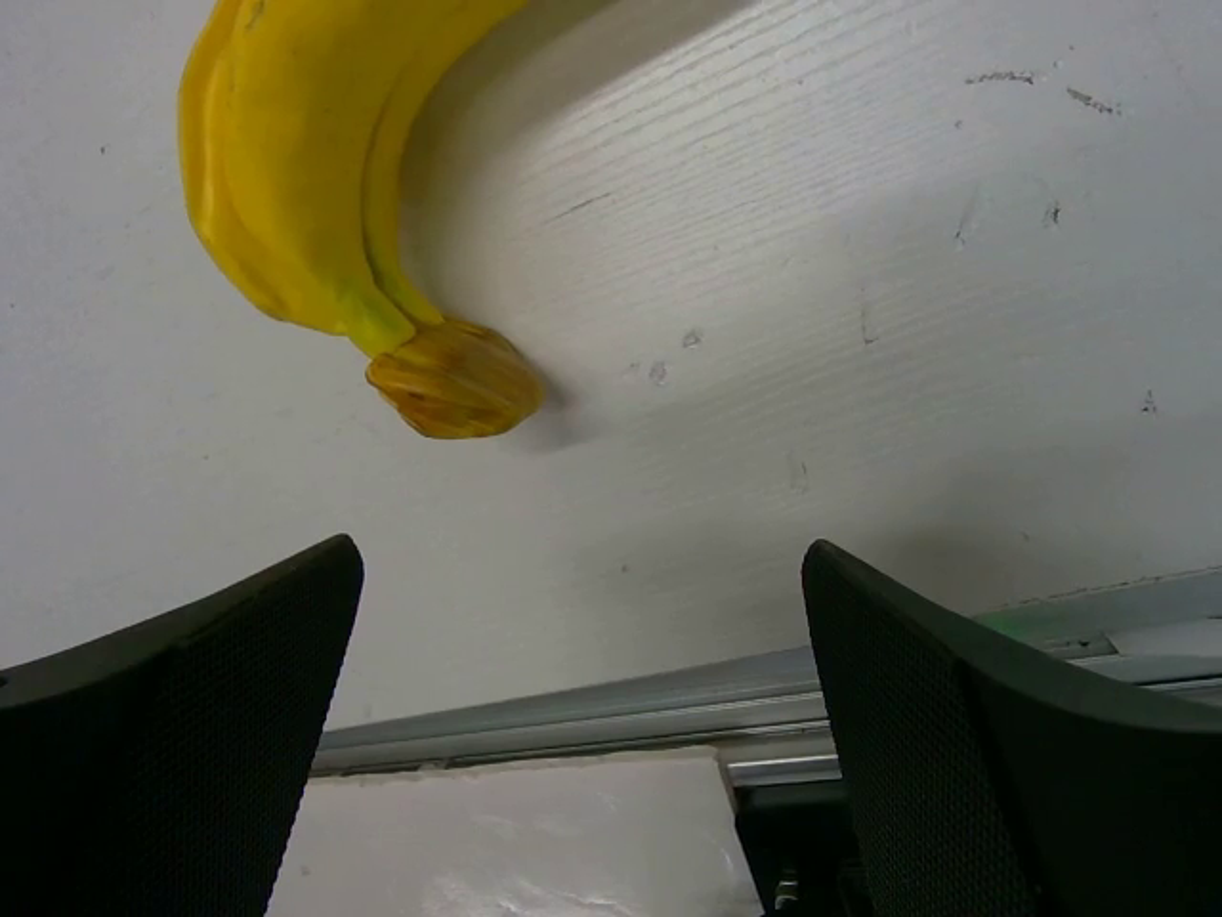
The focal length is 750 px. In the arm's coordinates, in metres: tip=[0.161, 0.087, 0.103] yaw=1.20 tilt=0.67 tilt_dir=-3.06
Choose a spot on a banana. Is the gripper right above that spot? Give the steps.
Banana: pixel (302, 94)
Where the gripper would land: (692, 440)
Gap right in the picture ~ -0.082 m
Gap up in the picture ~ 0.093 m
Picture right, in the arm's axes = (cos(yaw), sin(yaw)) = (cos(1.20), sin(1.20)) = (0.362, 0.932)
Picture up, in the arm's axes = (-sin(yaw), cos(yaw)) = (-0.932, 0.362)
Move = gap right * picture right + gap up * picture up = -0.082 * (0.362, 0.932) + 0.093 * (-0.932, 0.362) = (-0.116, -0.043) m
New position = tip + move = (0.161, 0.087) + (-0.116, -0.043) = (0.045, 0.044) m
Distance to move = sqrt((-0.116)**2 + (-0.043)**2) = 0.124 m
Lined up (within 0.02 m)? 0.124 >= 0.02, so no
